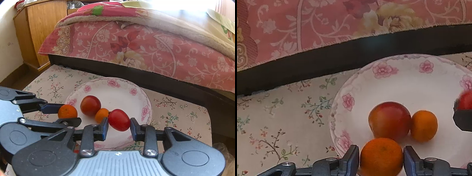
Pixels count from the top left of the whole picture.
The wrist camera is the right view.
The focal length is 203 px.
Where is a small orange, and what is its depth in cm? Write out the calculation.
Position in the image: (423, 125)
Opposite edges: (422, 142), (426, 110)
Apparent size = √((426 - 422)² + (142 - 110)²) = 32 px
Real size ≈ 3.2 cm
Depth = focal length × real size / apparent size = 203 × 3.2 / 32 = 20.3 cm
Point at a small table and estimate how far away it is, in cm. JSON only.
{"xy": [256, 126], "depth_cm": 24.5}
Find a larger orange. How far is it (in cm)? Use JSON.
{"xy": [381, 159], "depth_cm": 13.4}
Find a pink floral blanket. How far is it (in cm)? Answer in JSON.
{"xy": [355, 2], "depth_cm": 24.6}
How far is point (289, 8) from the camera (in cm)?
23.6
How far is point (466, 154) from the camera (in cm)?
18.3
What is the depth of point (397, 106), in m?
0.194
